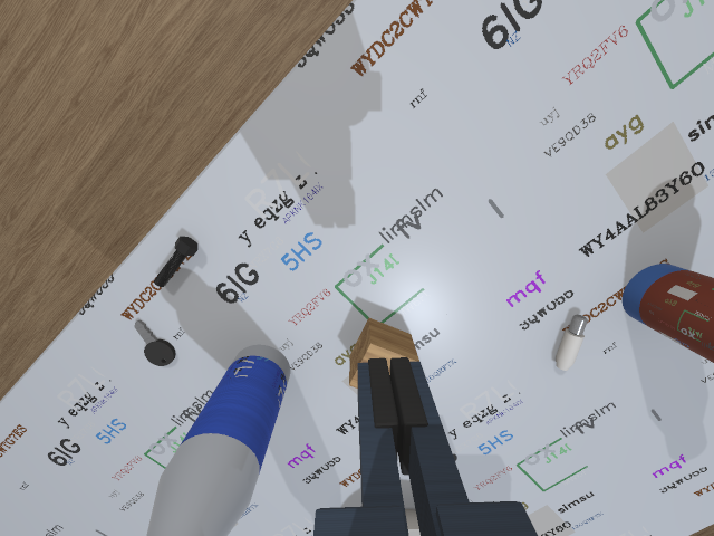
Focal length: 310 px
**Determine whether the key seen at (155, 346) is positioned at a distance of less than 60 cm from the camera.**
Yes.

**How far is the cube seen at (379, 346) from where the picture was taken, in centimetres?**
About 20.2 cm.

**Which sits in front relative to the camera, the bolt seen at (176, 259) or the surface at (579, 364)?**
The bolt seen at (176, 259).

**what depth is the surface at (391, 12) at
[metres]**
About 0.175 m.

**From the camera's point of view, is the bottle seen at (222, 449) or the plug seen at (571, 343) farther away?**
The plug.

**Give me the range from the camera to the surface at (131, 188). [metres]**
About 0.788 m.

